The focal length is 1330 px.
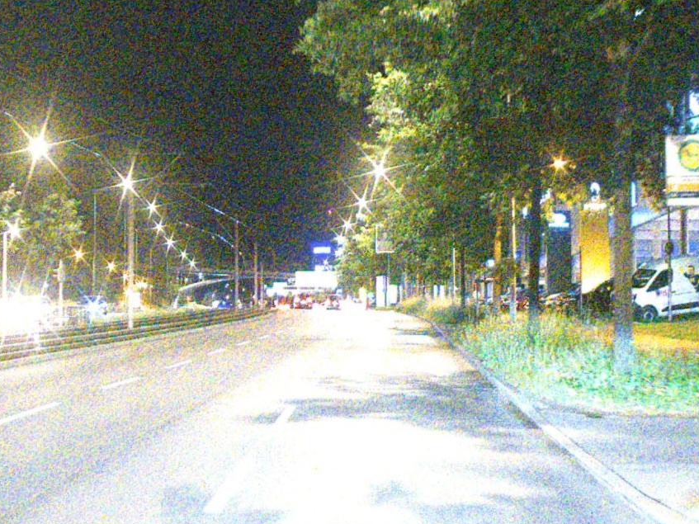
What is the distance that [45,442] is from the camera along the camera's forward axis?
13892mm

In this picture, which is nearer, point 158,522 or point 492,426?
point 158,522

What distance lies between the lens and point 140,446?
13.7 metres

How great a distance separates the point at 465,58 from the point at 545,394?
4.80m

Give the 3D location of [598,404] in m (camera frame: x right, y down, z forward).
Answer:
(3.30, 1.80, 17.52)

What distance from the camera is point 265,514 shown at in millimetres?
9477

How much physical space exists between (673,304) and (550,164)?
24125 mm

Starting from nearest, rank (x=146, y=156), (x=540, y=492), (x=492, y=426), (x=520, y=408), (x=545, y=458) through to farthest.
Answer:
1. (x=540, y=492)
2. (x=545, y=458)
3. (x=492, y=426)
4. (x=520, y=408)
5. (x=146, y=156)

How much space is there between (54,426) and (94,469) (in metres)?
3.91

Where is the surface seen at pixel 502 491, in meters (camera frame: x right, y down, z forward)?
(1.25, 1.78, 10.77)

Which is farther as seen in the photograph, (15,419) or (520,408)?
(520,408)

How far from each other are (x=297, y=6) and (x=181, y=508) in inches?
434

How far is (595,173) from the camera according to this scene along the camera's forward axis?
3108 cm

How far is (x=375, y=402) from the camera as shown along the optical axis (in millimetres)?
19812

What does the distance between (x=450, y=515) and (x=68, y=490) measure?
10.2ft

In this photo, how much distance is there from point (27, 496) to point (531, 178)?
2393 centimetres

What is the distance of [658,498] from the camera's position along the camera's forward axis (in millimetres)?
10215

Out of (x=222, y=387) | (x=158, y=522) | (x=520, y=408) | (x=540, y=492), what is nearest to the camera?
(x=158, y=522)

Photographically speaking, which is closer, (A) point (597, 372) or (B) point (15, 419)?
(B) point (15, 419)

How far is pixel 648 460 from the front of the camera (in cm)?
1267

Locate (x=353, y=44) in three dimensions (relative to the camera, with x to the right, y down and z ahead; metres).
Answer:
(0.06, -3.06, 19.70)

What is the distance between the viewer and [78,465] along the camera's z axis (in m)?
12.2

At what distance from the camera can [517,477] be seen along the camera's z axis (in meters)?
11.8
